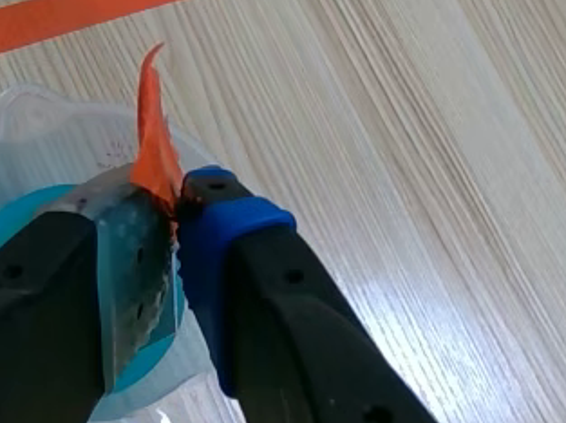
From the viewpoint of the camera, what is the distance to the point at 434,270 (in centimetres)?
34.0

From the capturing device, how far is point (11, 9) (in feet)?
0.96

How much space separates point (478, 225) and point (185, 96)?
0.16m

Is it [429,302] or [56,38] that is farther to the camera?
[429,302]

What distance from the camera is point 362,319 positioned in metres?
0.32

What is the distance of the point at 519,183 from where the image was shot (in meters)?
0.37

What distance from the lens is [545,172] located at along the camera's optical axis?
38.0 cm

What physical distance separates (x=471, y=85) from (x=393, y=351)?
14.8 cm

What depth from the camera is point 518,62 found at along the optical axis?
392 mm

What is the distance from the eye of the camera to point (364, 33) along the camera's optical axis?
35.9 cm

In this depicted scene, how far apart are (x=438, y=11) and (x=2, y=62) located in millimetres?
226

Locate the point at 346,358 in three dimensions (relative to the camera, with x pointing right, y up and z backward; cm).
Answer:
(0.7, -1.6, -7.6)

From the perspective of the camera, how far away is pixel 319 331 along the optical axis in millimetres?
81

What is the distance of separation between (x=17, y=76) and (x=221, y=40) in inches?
3.72

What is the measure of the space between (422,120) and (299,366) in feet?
0.98

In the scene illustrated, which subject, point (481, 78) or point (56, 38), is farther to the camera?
point (481, 78)

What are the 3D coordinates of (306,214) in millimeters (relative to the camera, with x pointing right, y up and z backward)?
(10, -1, -322)

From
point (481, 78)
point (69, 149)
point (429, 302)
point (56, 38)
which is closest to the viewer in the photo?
point (69, 149)

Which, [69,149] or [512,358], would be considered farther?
[512,358]

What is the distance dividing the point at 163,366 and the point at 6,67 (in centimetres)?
15.4

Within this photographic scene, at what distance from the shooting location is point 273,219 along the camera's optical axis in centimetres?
10.7

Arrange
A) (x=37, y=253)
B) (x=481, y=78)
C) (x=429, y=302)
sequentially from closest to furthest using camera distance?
1. (x=37, y=253)
2. (x=429, y=302)
3. (x=481, y=78)

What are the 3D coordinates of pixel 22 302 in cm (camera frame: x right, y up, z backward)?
(-3.1, -1.1, -8.2)
